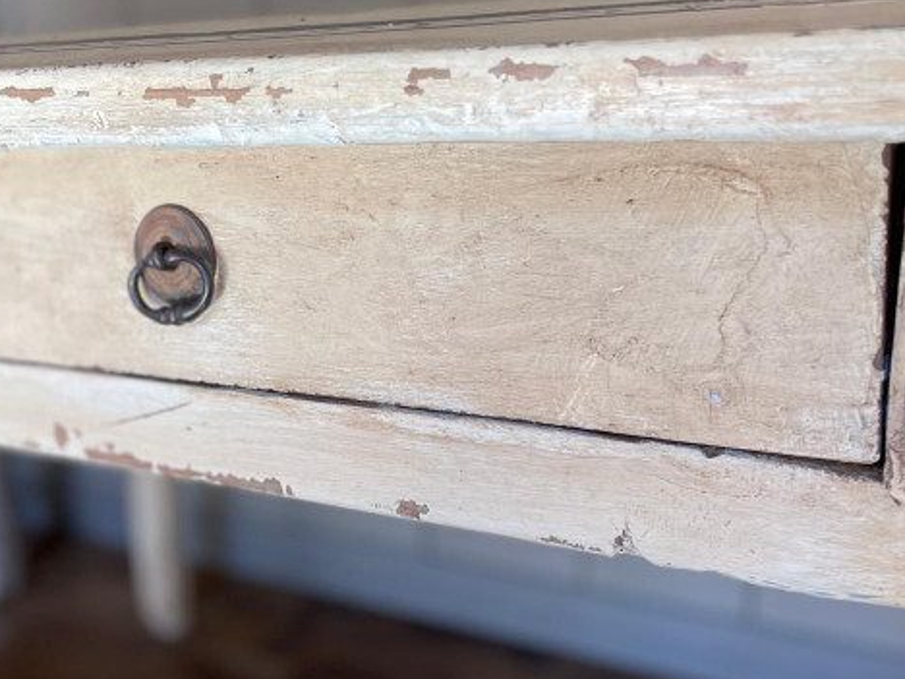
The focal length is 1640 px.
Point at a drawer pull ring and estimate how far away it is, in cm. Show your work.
Pixel: (173, 256)
Edge pixels: (171, 324), (175, 206)
Apparent size = sqrt((175 - 171)^2 + (324 - 206)^2) = 118 px
Physical size: about 5.5 cm
Distance from the camera = focal length * physical size / apparent size = 1640 * 5.5 / 118 = 76.4 cm
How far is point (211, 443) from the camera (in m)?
0.791
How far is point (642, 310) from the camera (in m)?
0.680
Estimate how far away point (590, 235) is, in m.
0.680
